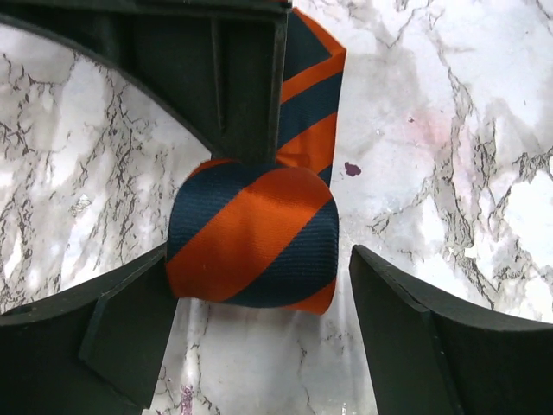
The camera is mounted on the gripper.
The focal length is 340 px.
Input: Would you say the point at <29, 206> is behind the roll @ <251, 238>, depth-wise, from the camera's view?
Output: Yes.
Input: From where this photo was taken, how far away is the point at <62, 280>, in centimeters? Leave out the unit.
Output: 15.7
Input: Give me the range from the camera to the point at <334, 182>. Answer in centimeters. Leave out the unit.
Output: 18.3
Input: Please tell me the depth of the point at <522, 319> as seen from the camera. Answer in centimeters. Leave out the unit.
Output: 7.4
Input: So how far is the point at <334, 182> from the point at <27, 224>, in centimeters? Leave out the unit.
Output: 15.6
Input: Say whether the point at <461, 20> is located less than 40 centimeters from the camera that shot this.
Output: Yes.
